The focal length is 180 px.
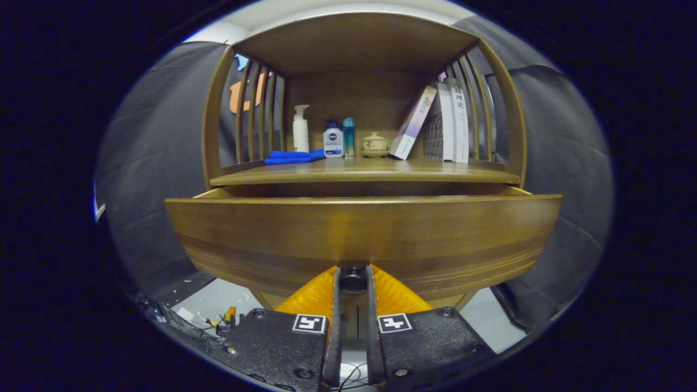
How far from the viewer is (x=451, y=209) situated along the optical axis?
0.12 metres

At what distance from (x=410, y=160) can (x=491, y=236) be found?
1.005ft

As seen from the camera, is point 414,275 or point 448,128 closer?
point 414,275

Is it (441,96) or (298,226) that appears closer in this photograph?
(298,226)

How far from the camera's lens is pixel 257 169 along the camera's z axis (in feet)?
1.08

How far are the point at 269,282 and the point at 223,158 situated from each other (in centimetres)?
109.2

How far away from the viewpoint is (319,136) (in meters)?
0.54

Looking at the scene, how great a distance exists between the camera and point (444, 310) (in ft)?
0.20

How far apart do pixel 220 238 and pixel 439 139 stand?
48.5 centimetres

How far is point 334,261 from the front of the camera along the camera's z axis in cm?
14.6

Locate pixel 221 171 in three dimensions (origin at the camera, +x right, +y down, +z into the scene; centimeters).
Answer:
(-25.4, -5.8, 26.2)

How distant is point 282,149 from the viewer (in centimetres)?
53.1

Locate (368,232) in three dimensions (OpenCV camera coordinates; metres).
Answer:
(0.012, 0.031, 0.135)

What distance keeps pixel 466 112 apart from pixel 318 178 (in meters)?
0.40

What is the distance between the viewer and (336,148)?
50.6 cm

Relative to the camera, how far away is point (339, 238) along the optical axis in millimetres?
138

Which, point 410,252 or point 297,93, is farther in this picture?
point 297,93

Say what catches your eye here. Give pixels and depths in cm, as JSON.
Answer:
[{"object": "blue cloth", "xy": [293, 157], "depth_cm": 41.6}, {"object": "dark knob", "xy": [353, 278], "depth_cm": 12.1}, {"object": "drawer", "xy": [362, 234], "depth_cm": 13.6}]
